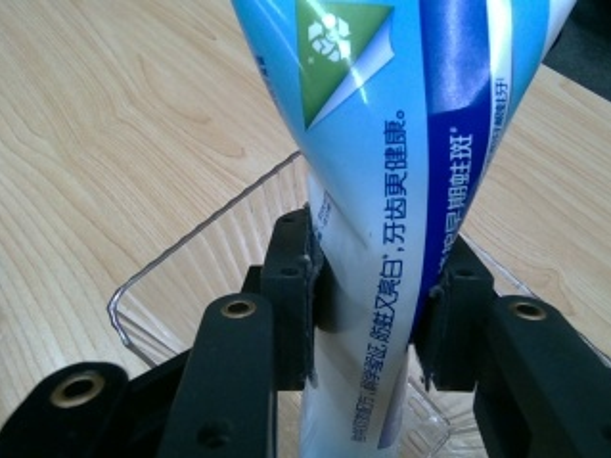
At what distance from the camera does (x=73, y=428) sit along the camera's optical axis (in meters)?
0.054

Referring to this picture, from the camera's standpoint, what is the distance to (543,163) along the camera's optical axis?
10.83 inches

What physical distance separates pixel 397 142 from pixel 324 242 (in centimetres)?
2.7

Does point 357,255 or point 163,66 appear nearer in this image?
point 357,255

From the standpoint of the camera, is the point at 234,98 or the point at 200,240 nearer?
the point at 200,240

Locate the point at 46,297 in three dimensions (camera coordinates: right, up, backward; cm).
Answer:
(-14.1, -3.8, -23.3)

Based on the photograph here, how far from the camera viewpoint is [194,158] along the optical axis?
0.924 feet

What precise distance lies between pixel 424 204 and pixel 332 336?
34mm

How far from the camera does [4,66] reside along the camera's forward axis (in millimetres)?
331

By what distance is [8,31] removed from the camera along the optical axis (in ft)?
1.155

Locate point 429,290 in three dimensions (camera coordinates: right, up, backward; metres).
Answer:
(0.023, -0.011, -0.077)

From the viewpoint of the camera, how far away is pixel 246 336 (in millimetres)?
67

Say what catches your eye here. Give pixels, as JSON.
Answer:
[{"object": "clear plastic box", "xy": [171, 278]}]

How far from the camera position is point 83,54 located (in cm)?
33.7

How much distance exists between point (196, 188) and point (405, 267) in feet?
0.709

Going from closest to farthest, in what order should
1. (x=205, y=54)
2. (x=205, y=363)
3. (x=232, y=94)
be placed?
(x=205, y=363), (x=232, y=94), (x=205, y=54)

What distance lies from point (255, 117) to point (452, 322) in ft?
0.827

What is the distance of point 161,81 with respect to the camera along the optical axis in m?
0.320
